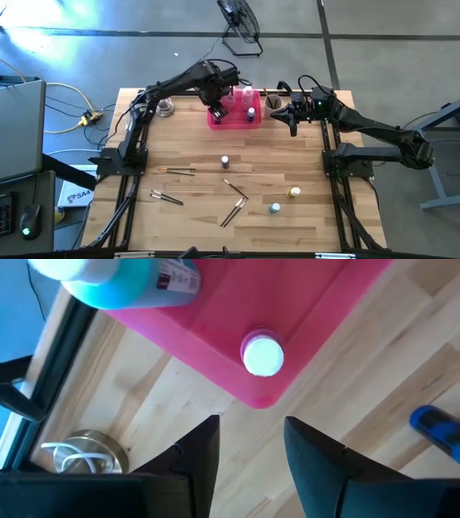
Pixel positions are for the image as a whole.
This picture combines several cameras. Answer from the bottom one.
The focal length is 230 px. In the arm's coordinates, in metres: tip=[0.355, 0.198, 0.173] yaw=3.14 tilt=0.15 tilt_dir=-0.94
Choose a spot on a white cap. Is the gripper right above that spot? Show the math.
White cap: pixel (262, 356)
Going straight down, the gripper lands at: (253, 384)
Error right in the image ≈ 0.006 m
Error up in the image ≈ 0.030 m
Image right, in the arm's axes = (cos(yaw), sin(yaw)) = (cos(3.14), sin(3.14)) = (-1.000, 0.002)
Image up, in the arm's axes = (-sin(yaw), cos(yaw)) = (-0.002, -1.000)
Move = error right · image right + error up · image up = 0.006 · (-1.000, 0.002) + 0.030 · (-0.002, -1.000) = (-0.006, -0.030) m
Target = tip + move = (0.355, 0.198) + (-0.006, -0.030) = (0.349, 0.168) m
Length of the move = √((-0.006)² + (-0.030)²) = 0.031 m
Lined up (within 0.02 m)? 0.031 ≥ 0.02, so no
